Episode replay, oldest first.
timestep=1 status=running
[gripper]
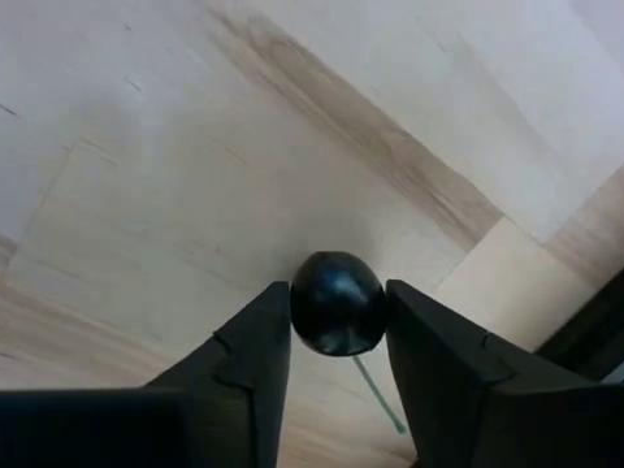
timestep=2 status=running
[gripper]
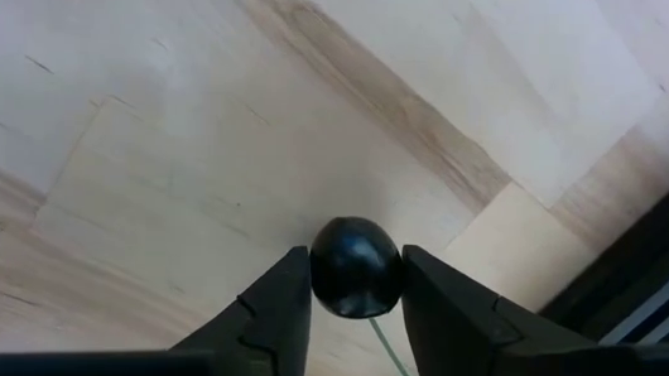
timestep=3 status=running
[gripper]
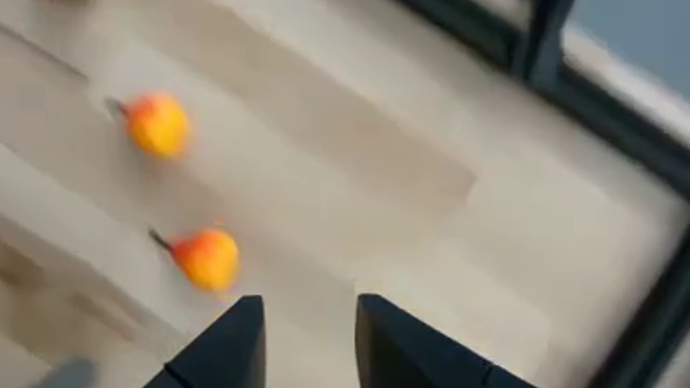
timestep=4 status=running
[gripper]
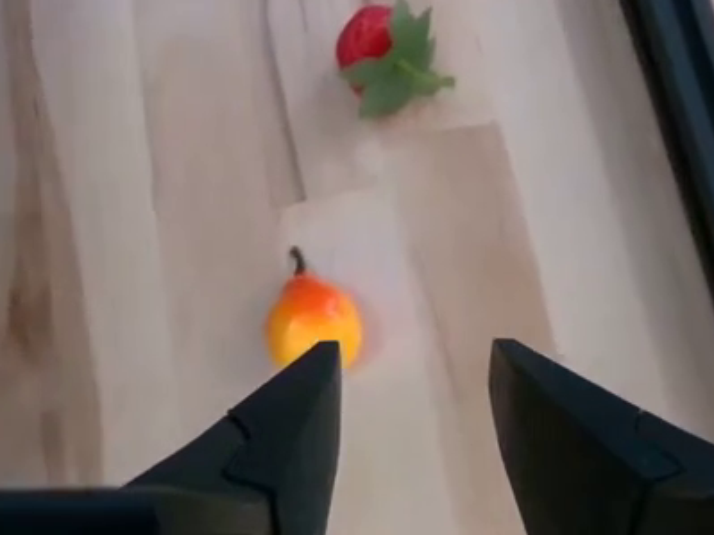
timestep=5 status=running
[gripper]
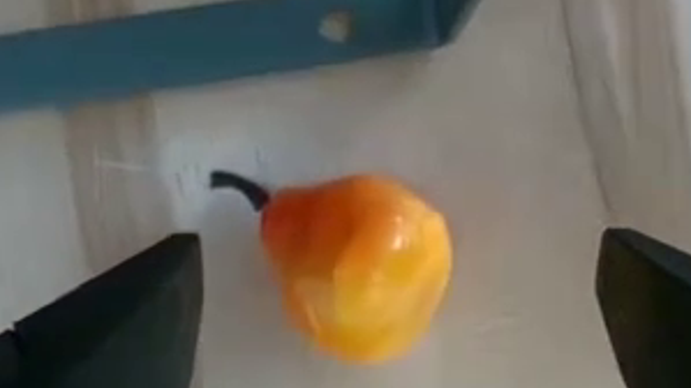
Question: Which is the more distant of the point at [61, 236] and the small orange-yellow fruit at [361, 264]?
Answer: the point at [61, 236]

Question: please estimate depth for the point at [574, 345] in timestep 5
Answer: 14.6cm

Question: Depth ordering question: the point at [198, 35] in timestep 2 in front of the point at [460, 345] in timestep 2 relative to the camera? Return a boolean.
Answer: false

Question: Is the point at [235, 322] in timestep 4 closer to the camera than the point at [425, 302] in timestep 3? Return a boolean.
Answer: true

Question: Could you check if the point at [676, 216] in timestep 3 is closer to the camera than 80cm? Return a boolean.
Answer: true

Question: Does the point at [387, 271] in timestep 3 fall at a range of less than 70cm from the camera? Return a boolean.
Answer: true

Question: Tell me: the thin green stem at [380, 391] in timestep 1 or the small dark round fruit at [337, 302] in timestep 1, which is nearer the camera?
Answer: the small dark round fruit

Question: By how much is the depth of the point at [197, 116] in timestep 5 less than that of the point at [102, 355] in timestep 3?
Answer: 14.9cm

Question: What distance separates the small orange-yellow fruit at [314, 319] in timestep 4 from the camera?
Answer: 18.0cm

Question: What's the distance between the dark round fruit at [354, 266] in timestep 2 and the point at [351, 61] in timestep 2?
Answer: 5.0cm

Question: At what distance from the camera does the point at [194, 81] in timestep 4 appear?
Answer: 23.1cm

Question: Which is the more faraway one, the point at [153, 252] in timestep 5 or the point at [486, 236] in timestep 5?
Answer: the point at [486, 236] in timestep 5

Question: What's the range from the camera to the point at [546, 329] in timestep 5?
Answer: 14.6cm

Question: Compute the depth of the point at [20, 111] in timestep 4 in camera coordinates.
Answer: 23.9cm

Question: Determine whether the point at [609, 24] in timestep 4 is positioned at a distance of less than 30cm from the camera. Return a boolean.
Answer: true

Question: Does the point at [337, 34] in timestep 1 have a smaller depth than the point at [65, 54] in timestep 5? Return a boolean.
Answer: true

